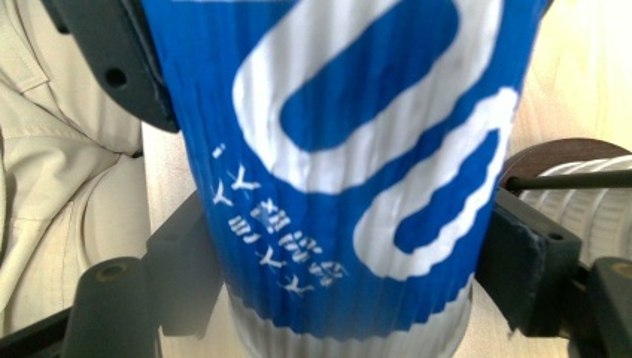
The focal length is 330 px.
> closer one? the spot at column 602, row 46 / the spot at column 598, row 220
The spot at column 598, row 220
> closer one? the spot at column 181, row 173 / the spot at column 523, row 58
The spot at column 523, row 58
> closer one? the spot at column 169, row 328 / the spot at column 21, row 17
The spot at column 169, row 328
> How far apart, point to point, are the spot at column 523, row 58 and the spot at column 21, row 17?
13.9 in
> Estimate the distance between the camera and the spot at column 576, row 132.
7.3 in
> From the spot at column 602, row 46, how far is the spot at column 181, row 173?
10.0 in
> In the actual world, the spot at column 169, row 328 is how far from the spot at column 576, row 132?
8.8 in
